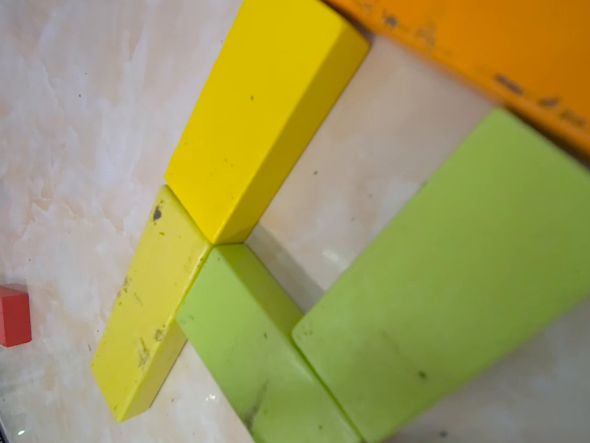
Q1. how wide the long yellow bar at (293, 50) is (millimeters)? Leave out the unit.
A1. 32

Q2. Tell me the distance from the camera to the long yellow bar at (293, 50). (Unit: millimeters) Leave out the unit.
A2. 83

